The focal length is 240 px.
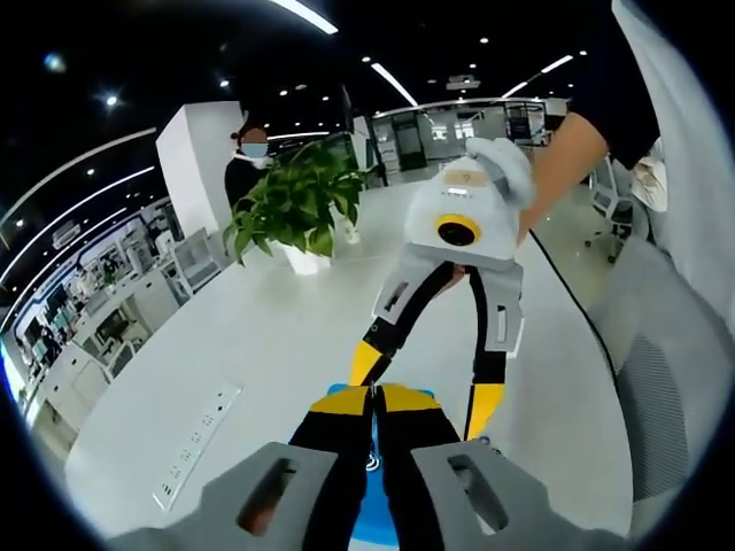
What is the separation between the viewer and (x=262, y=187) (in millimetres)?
559

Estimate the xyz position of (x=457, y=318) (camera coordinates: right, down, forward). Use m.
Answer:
(0.142, 0.070, 0.382)

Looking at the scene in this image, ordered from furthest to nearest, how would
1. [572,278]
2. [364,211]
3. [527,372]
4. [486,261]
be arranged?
1. [572,278]
2. [364,211]
3. [527,372]
4. [486,261]

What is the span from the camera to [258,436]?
0.26 meters

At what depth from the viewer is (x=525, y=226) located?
19.5 centimetres

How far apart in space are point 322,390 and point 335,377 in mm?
31

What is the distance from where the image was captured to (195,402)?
317 mm

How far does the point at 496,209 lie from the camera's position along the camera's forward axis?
0.379ft

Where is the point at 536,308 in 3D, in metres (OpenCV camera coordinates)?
(0.280, 0.054, 0.342)

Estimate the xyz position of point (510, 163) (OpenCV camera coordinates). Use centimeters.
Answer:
(8.1, -6.6, 11.4)

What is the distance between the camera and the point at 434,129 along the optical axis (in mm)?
4956

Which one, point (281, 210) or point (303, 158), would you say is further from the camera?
point (303, 158)

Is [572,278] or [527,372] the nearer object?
[527,372]

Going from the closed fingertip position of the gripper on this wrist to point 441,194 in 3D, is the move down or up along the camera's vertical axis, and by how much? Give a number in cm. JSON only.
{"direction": "up", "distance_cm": 10.3}

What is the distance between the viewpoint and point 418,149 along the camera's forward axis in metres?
5.30

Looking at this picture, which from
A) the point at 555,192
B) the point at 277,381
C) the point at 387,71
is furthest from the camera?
the point at 387,71

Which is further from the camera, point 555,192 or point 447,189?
point 555,192

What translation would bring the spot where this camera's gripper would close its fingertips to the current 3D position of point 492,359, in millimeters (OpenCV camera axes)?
(75, -4, 23)

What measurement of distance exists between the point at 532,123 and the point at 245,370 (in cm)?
678.7

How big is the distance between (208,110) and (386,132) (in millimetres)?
4233

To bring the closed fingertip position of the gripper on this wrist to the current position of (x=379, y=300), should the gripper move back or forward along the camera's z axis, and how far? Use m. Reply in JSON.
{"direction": "forward", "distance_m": 0.071}

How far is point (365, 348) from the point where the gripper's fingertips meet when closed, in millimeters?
60

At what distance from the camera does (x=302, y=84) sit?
3.03 meters

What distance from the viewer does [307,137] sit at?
473.8 centimetres

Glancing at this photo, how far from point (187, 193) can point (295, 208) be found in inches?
121.95

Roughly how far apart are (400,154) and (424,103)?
1479 millimetres

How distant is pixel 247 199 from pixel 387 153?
574.6 centimetres
